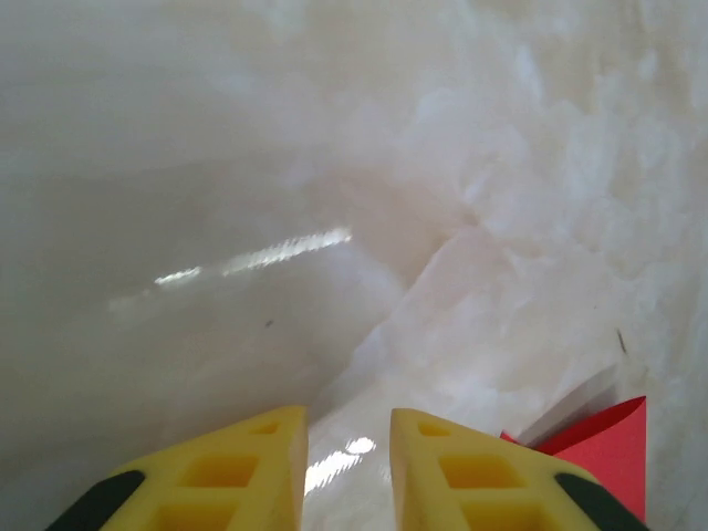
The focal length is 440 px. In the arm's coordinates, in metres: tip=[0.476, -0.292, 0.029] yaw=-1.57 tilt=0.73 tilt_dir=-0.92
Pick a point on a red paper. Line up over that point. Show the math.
Red paper: at (605, 443)
Where the gripper would land: (332, 417)
Gap right in the image ≈ 0.103 m
Gap up in the image ≈ -0.027 m
Image right, in the arm's axes = (cos(yaw), sin(yaw)) = (cos(-1.57), sin(-1.57)) = (0.001, -1.000)
Image up, in the arm's axes = (-sin(yaw), cos(yaw)) = (1.000, 0.001)
Move = gap right × image right + gap up × image up = 0.103 × (0.001, -1.000) + (-0.027) × (1.000, 0.001) = (-0.027, -0.103) m
New position = tip + move = (0.476, -0.292) + (-0.027, -0.103) = (0.449, -0.395) m
Distance to move = √((-0.027)² + (-0.103)²) = 0.106 m
Lined up to begin with (within 0.02 m)? 0.106 ≥ 0.02, so no
